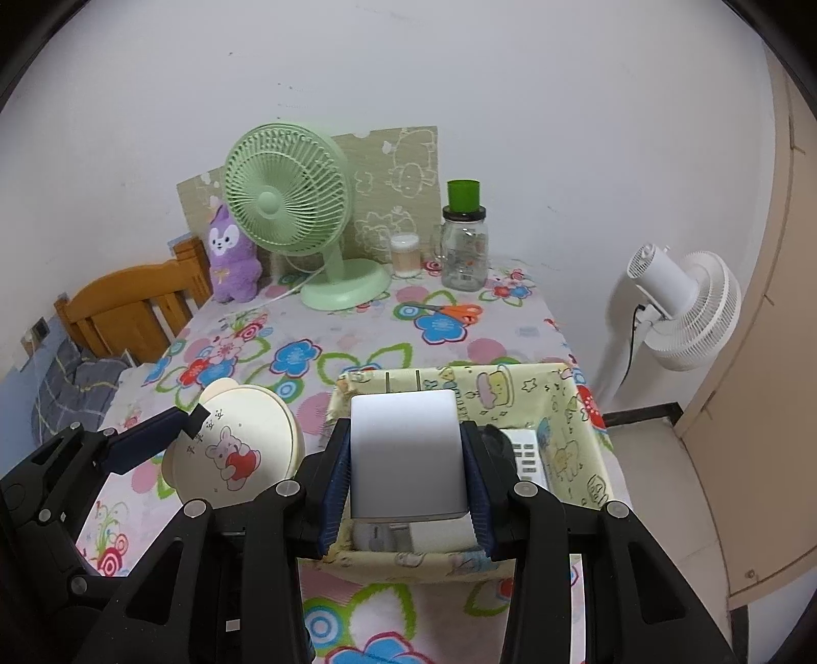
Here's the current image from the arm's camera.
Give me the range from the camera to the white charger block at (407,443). 102mm
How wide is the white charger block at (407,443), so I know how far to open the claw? 37mm
